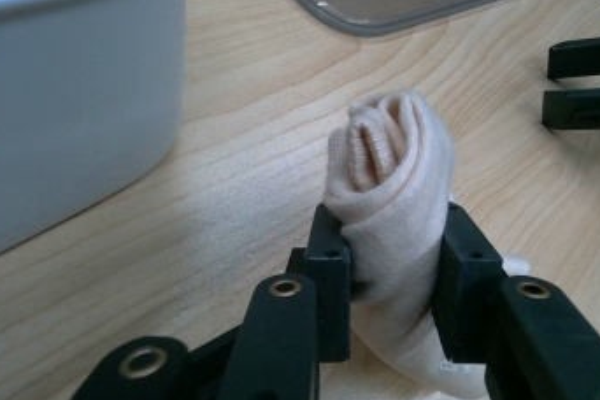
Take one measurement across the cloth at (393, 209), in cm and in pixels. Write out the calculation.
Actual span: about 7.2 cm
Edges: (378, 96), (417, 379)
Span in pixels = sqrt((417 - 378)^2 + (379 - 96)^2) = 286 px
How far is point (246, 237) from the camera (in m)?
0.13
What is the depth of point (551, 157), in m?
0.22
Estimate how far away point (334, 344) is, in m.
0.08
